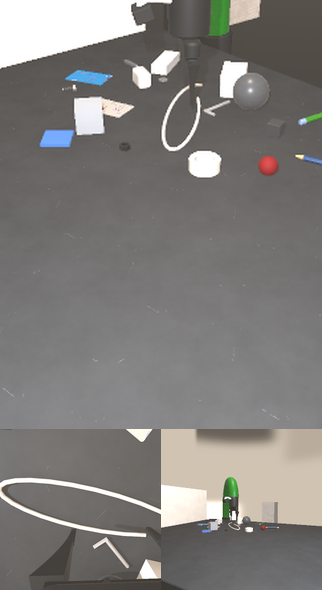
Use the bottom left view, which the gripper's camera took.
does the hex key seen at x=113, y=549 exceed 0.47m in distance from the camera No
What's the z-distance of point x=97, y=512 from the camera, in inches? 7.4in
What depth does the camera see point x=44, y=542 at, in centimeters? 20.9cm
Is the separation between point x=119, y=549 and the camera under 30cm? Yes
